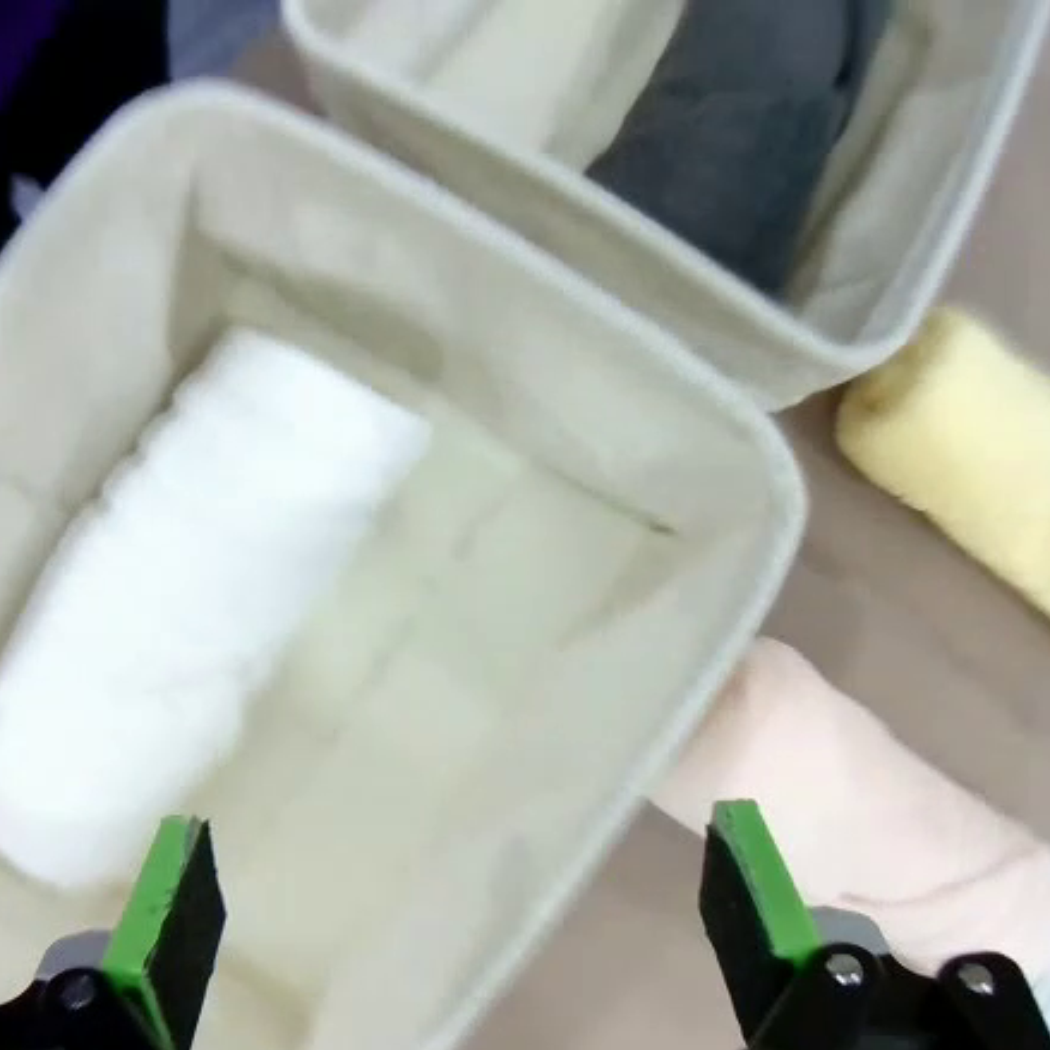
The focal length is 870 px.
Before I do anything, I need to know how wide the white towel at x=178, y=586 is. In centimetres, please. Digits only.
8.9
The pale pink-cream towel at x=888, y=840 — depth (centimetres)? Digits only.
28.5
